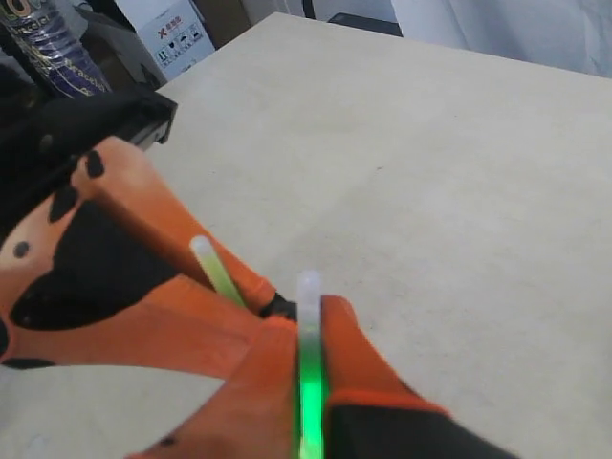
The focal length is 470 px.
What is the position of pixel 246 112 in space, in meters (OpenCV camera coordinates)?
(-0.072, -0.118, 0.580)

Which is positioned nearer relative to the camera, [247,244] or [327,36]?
[247,244]

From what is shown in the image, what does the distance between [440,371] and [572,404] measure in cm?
7.1

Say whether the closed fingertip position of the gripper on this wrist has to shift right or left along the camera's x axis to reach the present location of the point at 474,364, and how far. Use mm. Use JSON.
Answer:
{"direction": "right", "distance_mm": 101}

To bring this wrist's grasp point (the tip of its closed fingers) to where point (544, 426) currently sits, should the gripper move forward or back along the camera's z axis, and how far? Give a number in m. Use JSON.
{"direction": "forward", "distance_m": 0.132}

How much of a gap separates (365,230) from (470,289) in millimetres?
98

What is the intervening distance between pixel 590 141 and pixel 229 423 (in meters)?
0.403

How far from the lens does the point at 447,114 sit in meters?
0.454

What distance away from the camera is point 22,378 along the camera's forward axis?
41.4cm

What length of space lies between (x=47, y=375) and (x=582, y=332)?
41.0cm

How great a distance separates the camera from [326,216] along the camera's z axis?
415 mm

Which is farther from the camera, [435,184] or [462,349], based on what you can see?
[435,184]

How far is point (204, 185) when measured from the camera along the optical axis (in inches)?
19.82

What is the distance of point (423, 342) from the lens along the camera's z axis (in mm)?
309

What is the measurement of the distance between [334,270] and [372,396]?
0.298 metres

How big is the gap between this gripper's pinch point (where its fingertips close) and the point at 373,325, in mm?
219

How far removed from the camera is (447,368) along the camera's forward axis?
29.2 cm

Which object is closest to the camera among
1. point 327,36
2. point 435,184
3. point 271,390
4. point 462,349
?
point 271,390

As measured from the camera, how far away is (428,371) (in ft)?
0.969

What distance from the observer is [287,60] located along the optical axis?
24.99 inches

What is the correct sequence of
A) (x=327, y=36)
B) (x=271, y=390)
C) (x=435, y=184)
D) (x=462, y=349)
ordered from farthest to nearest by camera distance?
(x=327, y=36)
(x=435, y=184)
(x=462, y=349)
(x=271, y=390)

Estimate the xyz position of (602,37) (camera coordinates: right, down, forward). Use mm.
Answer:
(376, -215, 600)

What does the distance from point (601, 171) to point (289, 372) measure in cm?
36.0

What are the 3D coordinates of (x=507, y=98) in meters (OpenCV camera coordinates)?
(0.188, -0.101, 0.441)

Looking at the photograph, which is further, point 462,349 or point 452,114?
point 452,114

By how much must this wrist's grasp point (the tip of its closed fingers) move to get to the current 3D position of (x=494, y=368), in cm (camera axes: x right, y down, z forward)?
(11.1, 6.1, 16.1)

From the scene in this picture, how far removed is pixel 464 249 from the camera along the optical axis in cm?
34.8
